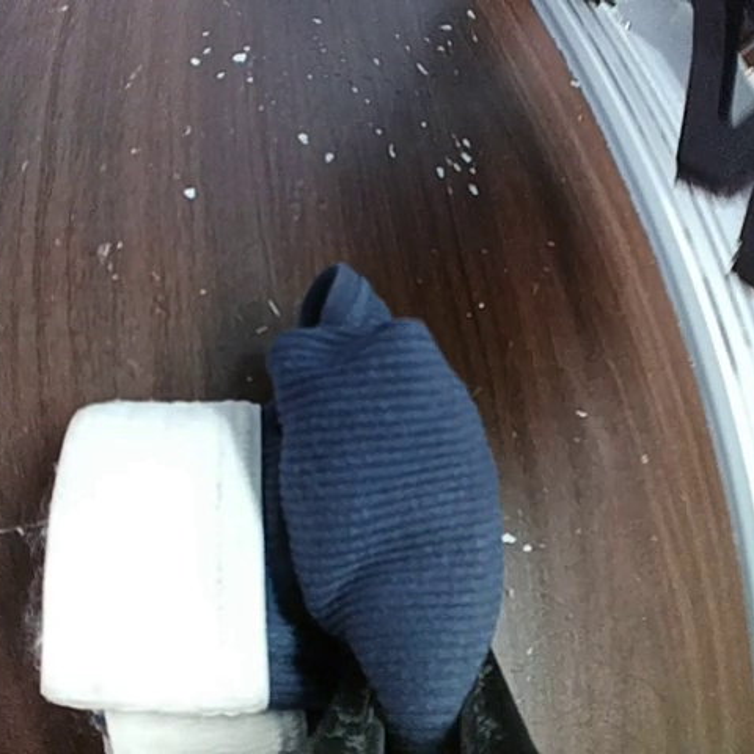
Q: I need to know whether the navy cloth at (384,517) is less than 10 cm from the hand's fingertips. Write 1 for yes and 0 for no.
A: 1
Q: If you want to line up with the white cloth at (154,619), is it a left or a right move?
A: Left.
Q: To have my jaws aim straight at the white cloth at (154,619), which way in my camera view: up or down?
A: Up.
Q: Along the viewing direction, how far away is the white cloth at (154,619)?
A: About 6.7 cm.
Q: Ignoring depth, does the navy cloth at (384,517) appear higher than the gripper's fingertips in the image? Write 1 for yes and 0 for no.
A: 1.
